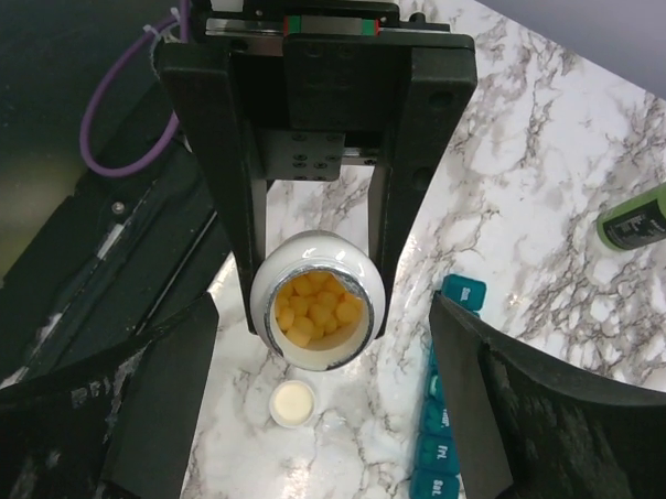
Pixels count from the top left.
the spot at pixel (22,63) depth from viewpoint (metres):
0.440
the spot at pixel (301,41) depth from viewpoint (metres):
0.130
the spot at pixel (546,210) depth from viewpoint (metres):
0.465
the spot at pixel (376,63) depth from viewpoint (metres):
0.138
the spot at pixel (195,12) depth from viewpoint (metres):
0.350
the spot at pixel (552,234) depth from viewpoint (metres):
0.458
